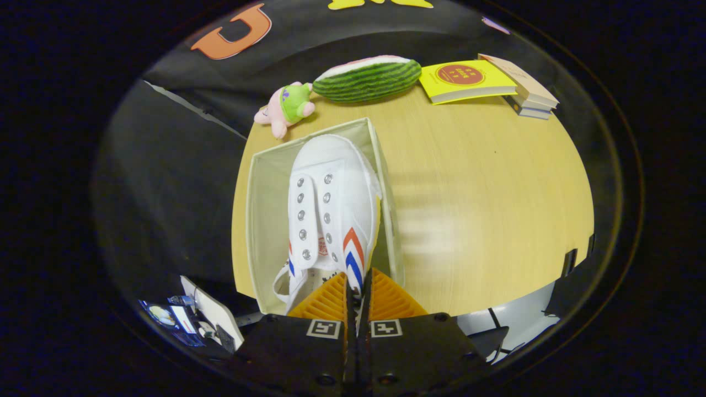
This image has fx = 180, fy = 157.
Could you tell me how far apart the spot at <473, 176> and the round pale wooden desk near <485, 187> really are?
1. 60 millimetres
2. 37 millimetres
2
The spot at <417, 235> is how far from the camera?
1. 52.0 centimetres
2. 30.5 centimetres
2
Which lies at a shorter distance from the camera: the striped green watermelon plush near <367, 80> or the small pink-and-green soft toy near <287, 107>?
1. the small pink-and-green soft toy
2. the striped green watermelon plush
2
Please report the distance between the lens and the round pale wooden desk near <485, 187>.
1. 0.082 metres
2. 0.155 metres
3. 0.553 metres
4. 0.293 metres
4
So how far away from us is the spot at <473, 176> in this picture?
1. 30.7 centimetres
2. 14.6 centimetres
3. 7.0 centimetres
1
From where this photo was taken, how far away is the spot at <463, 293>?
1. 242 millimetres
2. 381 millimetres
1
